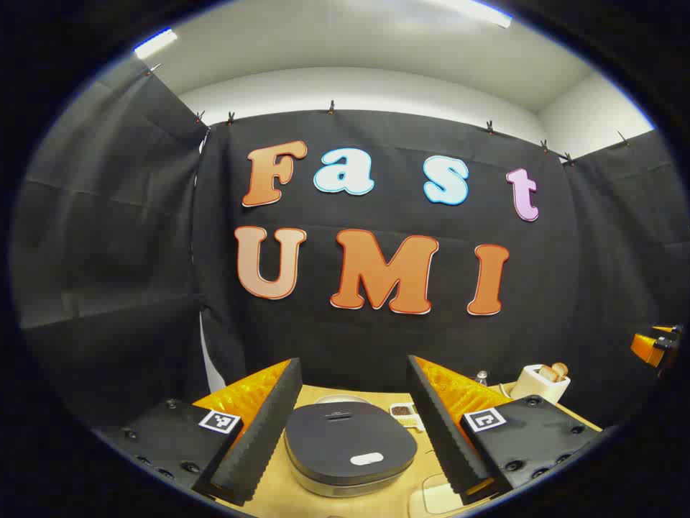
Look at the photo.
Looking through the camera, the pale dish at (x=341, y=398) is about 67.1 centimetres away.
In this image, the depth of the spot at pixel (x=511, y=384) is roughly 64.8 centimetres.
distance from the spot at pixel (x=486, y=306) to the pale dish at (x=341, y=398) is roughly 67.3 centimetres
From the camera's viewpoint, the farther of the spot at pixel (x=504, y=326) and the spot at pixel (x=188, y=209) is the spot at pixel (x=188, y=209).
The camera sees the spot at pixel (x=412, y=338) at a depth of 79.6 centimetres.
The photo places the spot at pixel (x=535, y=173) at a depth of 75.2 centimetres.
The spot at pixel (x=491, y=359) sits 74.5 centimetres from the camera.
